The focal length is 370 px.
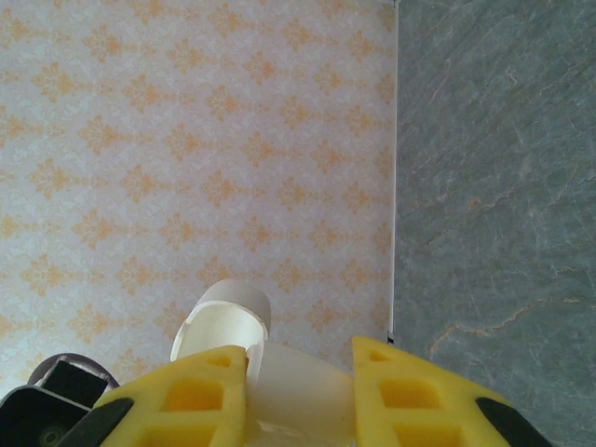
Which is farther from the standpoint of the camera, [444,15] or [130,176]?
[130,176]

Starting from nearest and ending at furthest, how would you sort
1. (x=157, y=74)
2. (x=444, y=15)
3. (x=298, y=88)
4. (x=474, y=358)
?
1. (x=474, y=358)
2. (x=444, y=15)
3. (x=157, y=74)
4. (x=298, y=88)

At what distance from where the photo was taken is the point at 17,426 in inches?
4.77

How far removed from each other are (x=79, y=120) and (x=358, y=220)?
483 mm

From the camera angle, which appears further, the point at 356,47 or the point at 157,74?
the point at 356,47

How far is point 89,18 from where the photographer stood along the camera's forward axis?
0.553 m

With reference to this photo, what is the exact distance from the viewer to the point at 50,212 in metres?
0.533

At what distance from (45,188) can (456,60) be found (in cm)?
60.2

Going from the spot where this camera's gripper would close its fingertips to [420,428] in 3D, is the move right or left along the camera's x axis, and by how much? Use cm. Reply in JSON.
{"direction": "right", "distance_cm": 1.8}

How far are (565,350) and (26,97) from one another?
73.0 cm

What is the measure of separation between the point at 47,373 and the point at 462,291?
0.420 m

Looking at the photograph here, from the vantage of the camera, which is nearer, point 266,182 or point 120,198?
point 120,198

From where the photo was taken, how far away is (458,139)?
457 mm

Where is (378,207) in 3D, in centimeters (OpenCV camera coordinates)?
(14.4, -2.5, 68.3)

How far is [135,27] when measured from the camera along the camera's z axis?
57.1 cm

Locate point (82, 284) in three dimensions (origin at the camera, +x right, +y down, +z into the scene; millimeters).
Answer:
(-330, 96, 543)

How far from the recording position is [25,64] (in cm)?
52.8

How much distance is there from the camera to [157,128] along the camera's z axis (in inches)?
22.75

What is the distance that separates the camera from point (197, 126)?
1.953ft

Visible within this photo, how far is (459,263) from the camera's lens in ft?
1.468

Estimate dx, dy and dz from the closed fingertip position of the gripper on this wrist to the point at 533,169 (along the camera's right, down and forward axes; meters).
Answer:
(0.225, -0.085, 0.259)

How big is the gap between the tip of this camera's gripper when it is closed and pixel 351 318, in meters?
0.594

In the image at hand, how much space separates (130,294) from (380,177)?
1.554 ft

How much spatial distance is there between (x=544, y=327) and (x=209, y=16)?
640 mm

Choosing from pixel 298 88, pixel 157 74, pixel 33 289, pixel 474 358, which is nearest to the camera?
pixel 474 358

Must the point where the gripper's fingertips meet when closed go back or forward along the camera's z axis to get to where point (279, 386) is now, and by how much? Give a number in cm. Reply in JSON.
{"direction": "back", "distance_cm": 2.4}

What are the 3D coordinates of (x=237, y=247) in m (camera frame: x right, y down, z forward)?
(-0.107, 0.045, 0.609)
